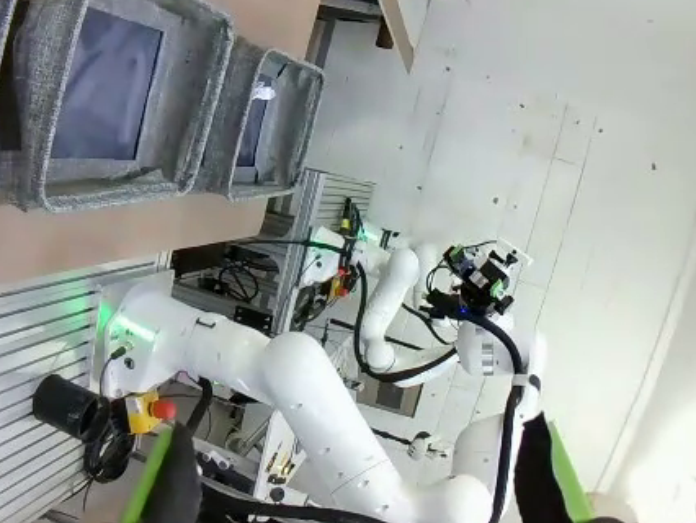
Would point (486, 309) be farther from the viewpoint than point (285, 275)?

no

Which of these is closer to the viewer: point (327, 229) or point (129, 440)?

point (129, 440)

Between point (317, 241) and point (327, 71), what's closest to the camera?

point (317, 241)

